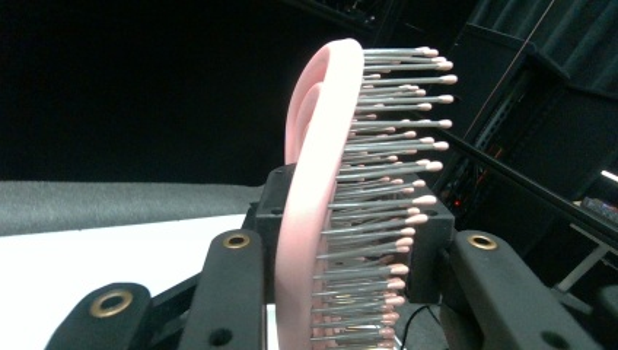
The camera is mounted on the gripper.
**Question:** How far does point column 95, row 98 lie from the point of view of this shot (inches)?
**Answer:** Roughly 41.0 inches

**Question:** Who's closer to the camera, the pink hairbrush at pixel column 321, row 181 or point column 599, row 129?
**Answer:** The pink hairbrush at pixel column 321, row 181

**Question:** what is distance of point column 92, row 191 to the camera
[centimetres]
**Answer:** Roughly 122.7 centimetres

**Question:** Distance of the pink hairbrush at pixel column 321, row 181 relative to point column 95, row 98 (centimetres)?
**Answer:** Roughly 123.0 centimetres

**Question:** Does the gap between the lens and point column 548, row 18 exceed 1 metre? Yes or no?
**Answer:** Yes

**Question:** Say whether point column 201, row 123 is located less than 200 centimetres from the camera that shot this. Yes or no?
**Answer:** Yes

